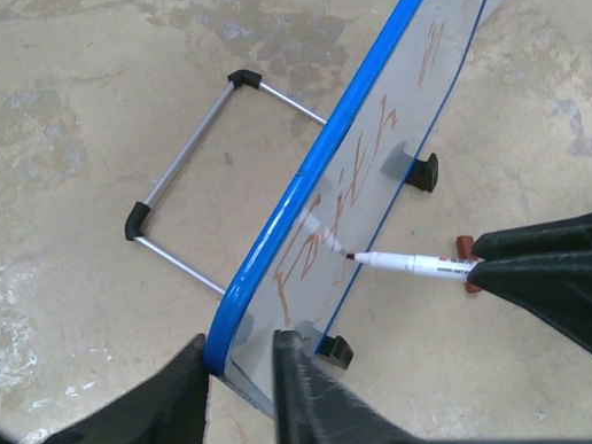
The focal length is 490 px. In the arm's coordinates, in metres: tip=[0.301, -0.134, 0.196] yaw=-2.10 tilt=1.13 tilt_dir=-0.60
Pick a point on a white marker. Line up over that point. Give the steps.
White marker: at (427, 265)
Spot straight below the gripper: (248, 338)
Offset right in the picture ≈ 0.085 m
Offset up in the picture ≈ 0.041 m
Picture right, in the arm's axes = (cos(yaw), sin(yaw)) = (cos(-2.10), sin(-2.10)) = (-0.505, -0.863)
Picture up, in the arm's axes = (-sin(yaw), cos(yaw)) = (0.863, -0.505)
Move = offset right × picture right + offset up × picture up = 0.085 × (-0.505, -0.863) + 0.041 × (0.863, -0.505) = (-0.008, -0.094) m
New position = tip + move = (0.301, -0.134) + (-0.008, -0.094) = (0.293, -0.228) m
Length of the move = √((-0.008)² + (-0.094)²) = 0.094 m
Already lined up (within 0.02 m)? 0.094 ≥ 0.02, so no
